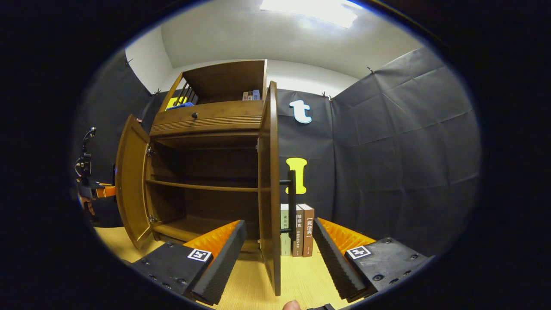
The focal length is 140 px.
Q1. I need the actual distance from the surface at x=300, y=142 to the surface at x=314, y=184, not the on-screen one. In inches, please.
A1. 16.8 in

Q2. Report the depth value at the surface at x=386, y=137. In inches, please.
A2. 25.7 in

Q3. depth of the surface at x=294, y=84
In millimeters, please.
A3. 1477 mm

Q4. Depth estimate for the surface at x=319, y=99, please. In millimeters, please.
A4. 1326 mm

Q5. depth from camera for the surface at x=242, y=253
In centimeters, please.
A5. 51.0 cm

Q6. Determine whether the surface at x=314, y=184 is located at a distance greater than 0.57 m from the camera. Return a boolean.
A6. true

